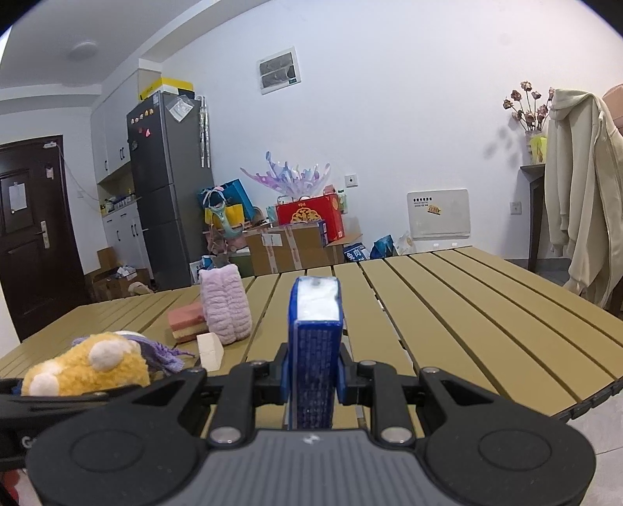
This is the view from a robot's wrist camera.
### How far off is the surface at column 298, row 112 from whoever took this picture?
210 centimetres

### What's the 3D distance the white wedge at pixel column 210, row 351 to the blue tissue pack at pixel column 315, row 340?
24 centimetres

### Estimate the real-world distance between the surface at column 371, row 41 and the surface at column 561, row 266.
218 centimetres

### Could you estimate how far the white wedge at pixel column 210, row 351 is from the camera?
30 centimetres

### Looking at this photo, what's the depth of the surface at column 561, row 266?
154 centimetres

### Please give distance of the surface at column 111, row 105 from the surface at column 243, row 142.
196 centimetres

